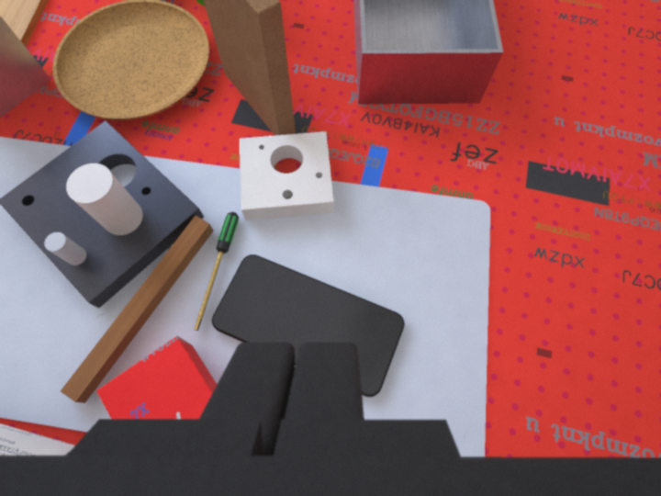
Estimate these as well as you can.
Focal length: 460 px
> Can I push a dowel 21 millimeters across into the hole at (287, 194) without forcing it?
No
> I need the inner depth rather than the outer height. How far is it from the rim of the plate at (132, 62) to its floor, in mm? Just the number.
14
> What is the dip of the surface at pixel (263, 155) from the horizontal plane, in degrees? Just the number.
0
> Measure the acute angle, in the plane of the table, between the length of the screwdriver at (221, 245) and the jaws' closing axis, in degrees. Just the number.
78
